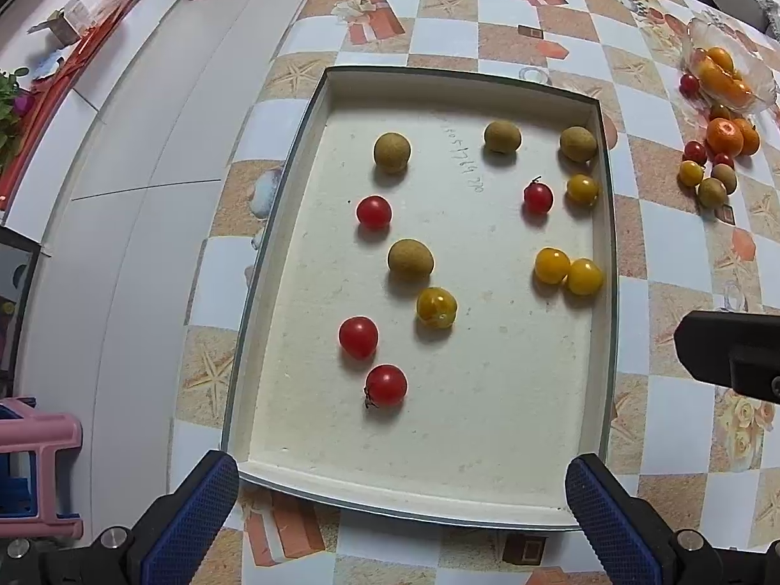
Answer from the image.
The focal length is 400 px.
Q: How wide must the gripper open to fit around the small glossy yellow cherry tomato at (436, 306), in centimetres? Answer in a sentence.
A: To fit around the small glossy yellow cherry tomato at (436, 306), the fingers should spread 2.3 cm.
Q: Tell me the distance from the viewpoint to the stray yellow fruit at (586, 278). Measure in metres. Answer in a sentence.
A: The camera sees the stray yellow fruit at (586, 278) at a depth of 0.219 m.
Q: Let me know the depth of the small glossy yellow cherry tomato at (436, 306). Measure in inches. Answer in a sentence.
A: In this image, the depth of the small glossy yellow cherry tomato at (436, 306) is roughly 8.6 in.
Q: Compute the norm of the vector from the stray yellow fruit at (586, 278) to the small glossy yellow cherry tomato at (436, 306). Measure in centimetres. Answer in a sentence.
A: Taking depth into account, the stray yellow fruit at (586, 278) and the small glossy yellow cherry tomato at (436, 306) are 9.4 cm apart.
